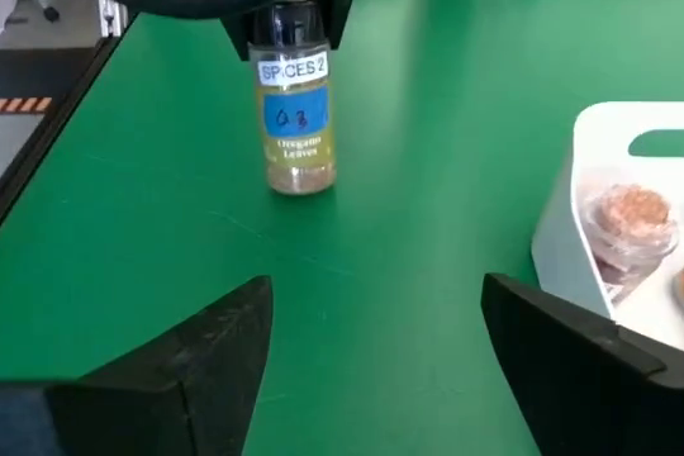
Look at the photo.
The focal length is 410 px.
To point straight at the dark lid at <288, 23>, the robot's hand shifts in its camera picture up.
The gap from the gripper tips to the jar at <628, 222> is around 13 cm.
I need to move sideways to line up with the dark lid at <288, 23>, and the move is 3 cm to the left.
The approach depth from the fingertips to the dark lid at <288, 23> is about 12 cm.
